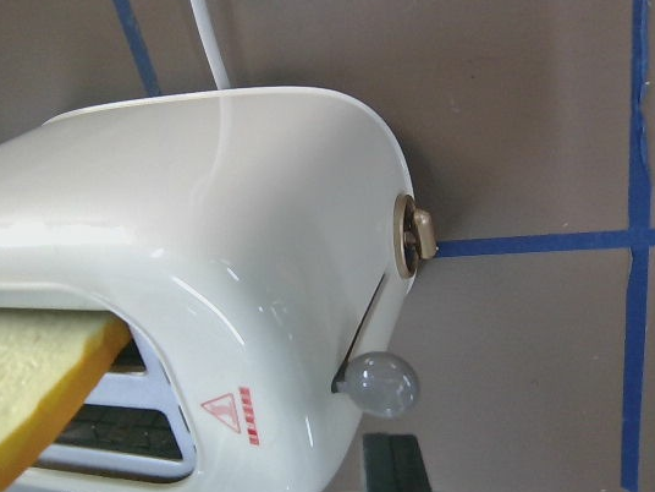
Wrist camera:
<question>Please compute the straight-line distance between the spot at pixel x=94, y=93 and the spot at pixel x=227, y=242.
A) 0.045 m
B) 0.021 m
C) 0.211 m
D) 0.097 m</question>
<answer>C</answer>
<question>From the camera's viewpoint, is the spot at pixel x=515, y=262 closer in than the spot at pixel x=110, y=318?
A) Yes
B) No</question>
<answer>B</answer>
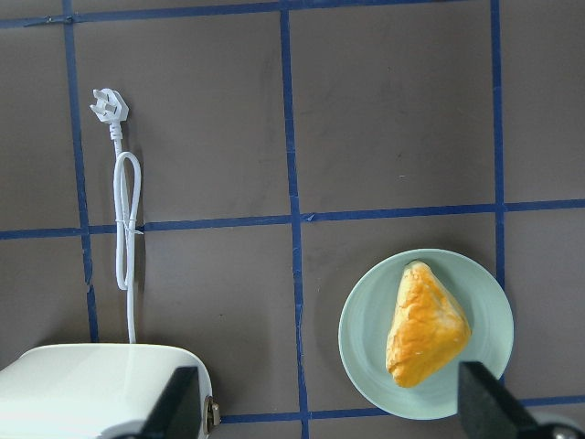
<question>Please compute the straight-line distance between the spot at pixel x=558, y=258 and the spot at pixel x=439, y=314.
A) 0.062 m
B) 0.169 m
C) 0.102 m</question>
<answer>B</answer>
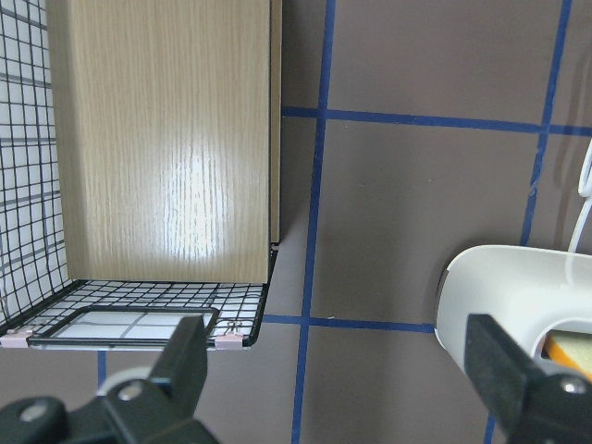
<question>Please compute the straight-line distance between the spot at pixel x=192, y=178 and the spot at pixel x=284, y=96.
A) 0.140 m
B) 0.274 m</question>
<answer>A</answer>
